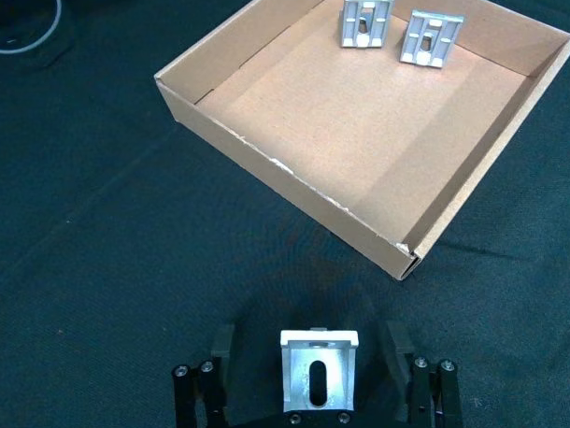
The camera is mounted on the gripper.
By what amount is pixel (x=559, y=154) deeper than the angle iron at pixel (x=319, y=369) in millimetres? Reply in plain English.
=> Depth difference is 57 millimetres.
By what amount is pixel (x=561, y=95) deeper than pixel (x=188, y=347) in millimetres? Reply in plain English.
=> Depth difference is 69 millimetres.
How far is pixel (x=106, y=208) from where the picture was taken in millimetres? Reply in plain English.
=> Roughly 247 millimetres from the viewpoint.
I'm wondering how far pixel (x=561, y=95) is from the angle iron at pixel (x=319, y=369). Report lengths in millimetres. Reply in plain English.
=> The distance is about 267 millimetres.
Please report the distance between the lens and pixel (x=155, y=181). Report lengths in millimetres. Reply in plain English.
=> It's roughly 255 millimetres from the lens.
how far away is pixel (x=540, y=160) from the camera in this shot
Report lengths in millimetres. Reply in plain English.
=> Maybe 251 millimetres.
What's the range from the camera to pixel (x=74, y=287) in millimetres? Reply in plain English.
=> 223 millimetres, roughly.
